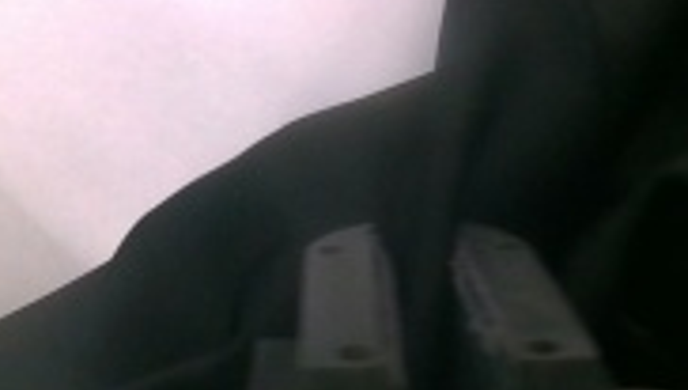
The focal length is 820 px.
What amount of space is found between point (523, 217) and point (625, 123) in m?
0.033

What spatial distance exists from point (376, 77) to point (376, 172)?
55 millimetres

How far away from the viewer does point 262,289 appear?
129 mm

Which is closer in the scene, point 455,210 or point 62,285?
point 455,210

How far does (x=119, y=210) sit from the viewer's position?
16.5cm

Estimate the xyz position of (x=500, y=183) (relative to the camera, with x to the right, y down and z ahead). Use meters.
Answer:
(0.024, -0.002, 0.125)

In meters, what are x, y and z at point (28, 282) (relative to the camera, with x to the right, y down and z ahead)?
(-0.060, 0.017, 0.156)

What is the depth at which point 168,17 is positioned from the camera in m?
0.199

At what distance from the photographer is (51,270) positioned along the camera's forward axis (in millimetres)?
157

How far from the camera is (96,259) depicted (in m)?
0.157

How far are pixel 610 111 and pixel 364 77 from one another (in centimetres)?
6.0

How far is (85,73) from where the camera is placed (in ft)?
0.622

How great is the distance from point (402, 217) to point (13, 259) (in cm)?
8.3

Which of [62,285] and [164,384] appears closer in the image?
[164,384]

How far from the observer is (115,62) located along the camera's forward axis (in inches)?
7.52

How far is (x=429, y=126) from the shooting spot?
0.428ft

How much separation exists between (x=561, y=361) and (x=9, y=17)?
0.575ft

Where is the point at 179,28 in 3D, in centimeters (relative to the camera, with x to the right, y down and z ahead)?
(-3.9, -3.9, 19.6)

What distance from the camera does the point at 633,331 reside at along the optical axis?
108 millimetres

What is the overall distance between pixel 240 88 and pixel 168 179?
0.091ft
